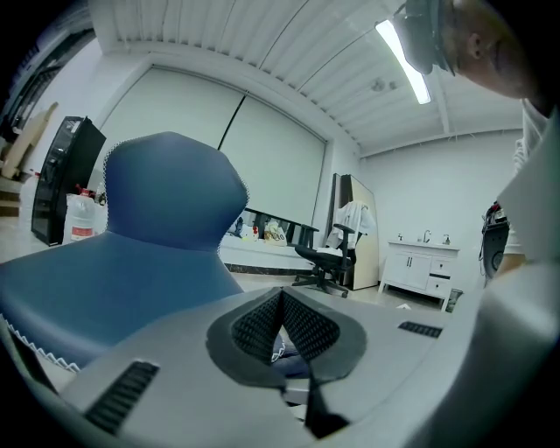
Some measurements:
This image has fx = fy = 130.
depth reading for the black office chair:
1.1 m.
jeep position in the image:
Not found.
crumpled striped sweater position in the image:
Not in frame.
